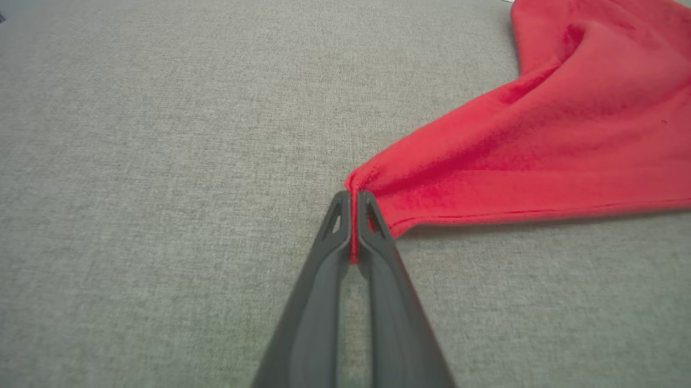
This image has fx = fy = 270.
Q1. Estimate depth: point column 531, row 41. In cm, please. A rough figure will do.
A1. 21

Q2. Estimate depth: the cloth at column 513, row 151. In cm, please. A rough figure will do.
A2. 14

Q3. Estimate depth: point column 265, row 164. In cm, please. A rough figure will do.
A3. 13

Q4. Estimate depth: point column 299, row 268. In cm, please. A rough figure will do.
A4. 10

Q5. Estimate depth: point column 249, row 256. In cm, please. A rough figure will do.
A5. 10

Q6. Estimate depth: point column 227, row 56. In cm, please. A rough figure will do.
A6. 18

